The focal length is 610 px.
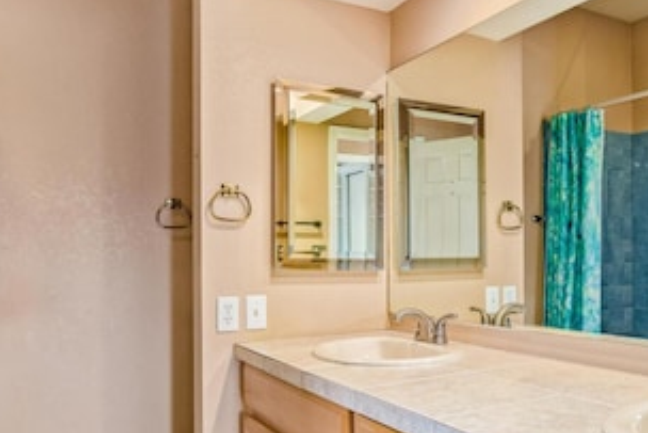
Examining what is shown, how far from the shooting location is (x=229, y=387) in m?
2.10

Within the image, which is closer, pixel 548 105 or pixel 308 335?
pixel 548 105

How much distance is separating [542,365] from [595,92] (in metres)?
0.77

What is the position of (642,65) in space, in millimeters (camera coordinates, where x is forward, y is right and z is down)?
(1450, 812, -386)

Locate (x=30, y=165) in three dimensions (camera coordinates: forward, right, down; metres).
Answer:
(2.60, -1.08, -0.18)

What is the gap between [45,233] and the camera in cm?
260

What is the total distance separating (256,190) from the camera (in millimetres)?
2204

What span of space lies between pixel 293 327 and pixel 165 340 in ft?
2.49

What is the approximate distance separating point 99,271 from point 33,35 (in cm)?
94

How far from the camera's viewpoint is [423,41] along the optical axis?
2232 mm

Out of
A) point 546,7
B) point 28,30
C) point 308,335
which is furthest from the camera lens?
point 28,30

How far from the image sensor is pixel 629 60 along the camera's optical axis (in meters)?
1.49

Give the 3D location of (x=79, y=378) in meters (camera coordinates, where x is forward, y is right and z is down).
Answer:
(2.59, -0.94, 0.66)

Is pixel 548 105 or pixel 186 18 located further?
pixel 186 18

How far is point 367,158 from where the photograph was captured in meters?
2.38

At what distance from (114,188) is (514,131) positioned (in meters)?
1.65

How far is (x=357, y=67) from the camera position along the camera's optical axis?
94.6 inches

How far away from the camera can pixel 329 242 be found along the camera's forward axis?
2.28 metres

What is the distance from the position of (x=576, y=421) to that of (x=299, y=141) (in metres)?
1.52

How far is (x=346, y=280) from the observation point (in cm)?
231

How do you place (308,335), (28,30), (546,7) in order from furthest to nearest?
(28,30) > (308,335) > (546,7)

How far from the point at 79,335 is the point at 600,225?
2.05 meters
